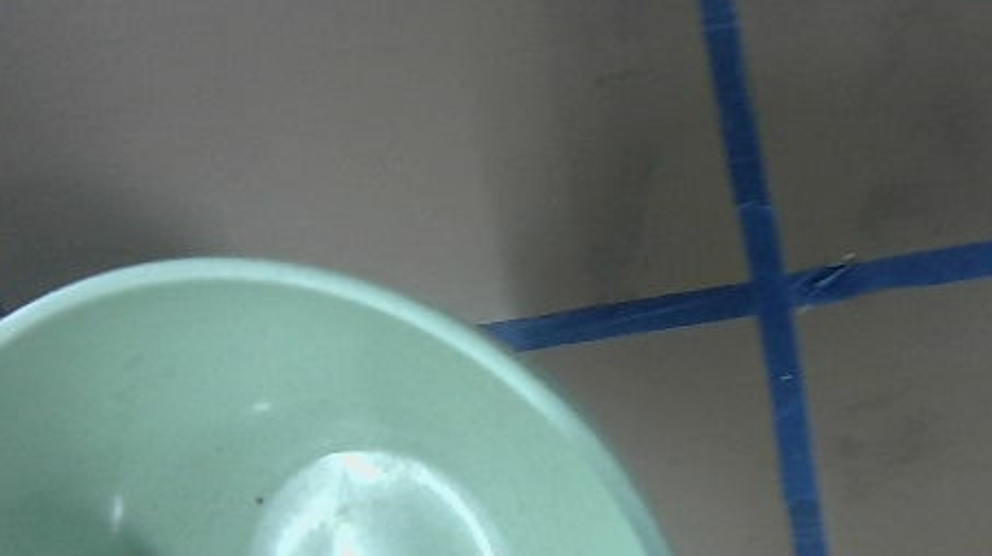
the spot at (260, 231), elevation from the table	0 inches
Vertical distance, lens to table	12 inches
